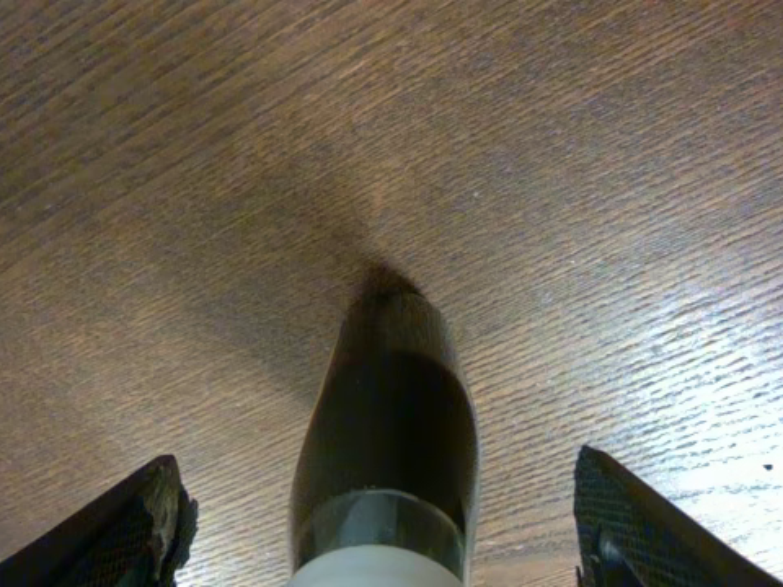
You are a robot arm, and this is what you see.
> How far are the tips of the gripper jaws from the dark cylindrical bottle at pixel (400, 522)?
I estimate 0.026 m.
